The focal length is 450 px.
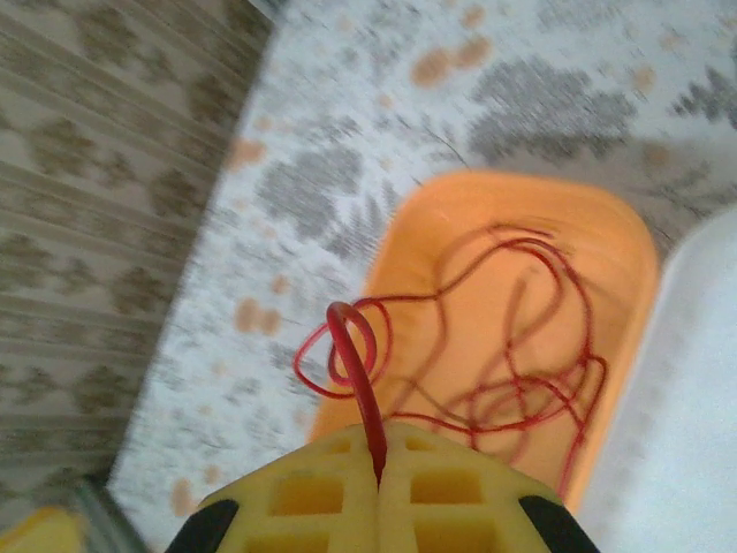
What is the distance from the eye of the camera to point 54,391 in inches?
21.94

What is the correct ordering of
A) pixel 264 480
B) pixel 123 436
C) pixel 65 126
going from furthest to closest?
pixel 123 436, pixel 65 126, pixel 264 480

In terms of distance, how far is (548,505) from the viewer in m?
0.061

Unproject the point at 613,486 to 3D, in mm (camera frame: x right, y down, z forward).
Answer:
(128, 112, 236)

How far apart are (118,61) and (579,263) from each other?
55.7 cm

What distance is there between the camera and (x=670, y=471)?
0.231 m

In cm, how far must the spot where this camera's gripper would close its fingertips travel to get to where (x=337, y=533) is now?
3.7

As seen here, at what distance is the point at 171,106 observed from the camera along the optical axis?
586mm

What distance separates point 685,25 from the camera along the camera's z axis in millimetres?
283

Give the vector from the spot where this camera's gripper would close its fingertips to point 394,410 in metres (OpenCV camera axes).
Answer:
(0.016, 0.065, 0.242)

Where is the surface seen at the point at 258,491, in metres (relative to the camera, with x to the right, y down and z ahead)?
(-0.017, 0.031, 0.065)

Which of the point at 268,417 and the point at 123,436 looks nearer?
the point at 268,417

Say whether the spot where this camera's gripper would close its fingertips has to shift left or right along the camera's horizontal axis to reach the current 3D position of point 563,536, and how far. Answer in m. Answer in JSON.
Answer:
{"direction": "right", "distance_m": 0.022}

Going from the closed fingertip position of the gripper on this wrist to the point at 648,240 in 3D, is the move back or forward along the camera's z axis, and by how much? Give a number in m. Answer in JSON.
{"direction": "forward", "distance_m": 0.110}

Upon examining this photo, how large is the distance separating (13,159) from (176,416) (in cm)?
33.0

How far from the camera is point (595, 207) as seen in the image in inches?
9.02

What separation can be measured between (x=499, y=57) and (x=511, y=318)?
0.216 metres

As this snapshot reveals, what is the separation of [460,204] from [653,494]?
19.7 cm

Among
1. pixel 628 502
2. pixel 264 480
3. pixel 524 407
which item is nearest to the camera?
pixel 264 480

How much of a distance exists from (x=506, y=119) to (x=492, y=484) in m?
0.329

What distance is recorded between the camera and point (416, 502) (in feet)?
0.229

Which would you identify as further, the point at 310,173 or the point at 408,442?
the point at 310,173

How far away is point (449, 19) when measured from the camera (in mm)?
406

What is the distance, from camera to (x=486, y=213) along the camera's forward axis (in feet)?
1.009

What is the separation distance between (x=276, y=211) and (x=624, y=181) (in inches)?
13.17

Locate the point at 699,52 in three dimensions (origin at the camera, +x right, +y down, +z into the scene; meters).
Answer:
(0.202, -0.138, 0.274)

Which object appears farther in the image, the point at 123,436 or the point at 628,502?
the point at 123,436
